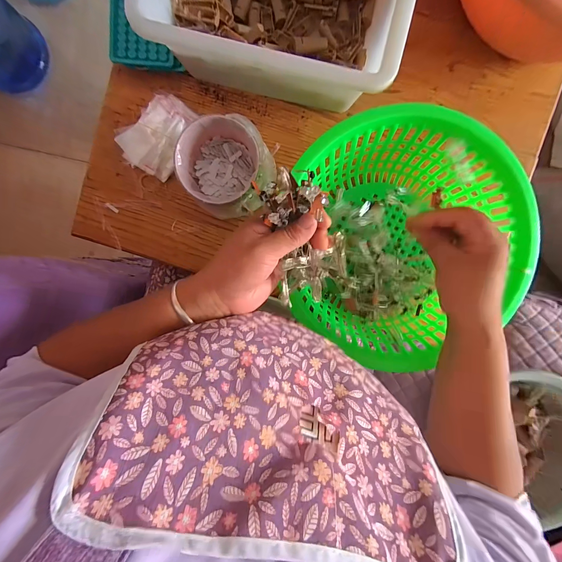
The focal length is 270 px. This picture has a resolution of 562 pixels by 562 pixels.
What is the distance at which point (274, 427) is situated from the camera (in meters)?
0.19

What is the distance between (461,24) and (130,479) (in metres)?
0.66

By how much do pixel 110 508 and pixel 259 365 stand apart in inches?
4.51

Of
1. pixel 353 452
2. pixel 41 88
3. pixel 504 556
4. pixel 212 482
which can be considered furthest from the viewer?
pixel 41 88

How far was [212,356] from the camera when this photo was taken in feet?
0.69

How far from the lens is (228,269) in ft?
0.76

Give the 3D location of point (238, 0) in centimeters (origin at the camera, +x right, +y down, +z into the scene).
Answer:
(-6.2, -40.9, 39.8)

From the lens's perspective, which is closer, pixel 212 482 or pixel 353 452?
pixel 212 482

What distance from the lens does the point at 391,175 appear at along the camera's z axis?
44.1 centimetres

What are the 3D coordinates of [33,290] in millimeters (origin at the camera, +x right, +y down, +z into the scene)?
(-322, 12, 356)

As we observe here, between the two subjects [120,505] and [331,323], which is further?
[331,323]

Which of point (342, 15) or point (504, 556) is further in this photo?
point (342, 15)

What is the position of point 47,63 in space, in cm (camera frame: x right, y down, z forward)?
(-75.4, -70.2, 88.3)

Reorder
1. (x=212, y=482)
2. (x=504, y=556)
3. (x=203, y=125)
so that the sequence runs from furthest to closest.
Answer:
(x=203, y=125) > (x=504, y=556) > (x=212, y=482)

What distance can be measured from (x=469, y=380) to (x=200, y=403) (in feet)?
0.89

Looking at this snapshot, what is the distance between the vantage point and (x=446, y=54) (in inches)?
16.75

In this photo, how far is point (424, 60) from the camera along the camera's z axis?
0.43 m

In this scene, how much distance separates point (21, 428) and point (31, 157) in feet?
3.88

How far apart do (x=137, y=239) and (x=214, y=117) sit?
0.23 meters

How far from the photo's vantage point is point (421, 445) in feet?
0.70

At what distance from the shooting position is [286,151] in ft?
1.47

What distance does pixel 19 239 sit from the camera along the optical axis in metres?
1.08

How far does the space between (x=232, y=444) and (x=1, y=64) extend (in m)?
1.33
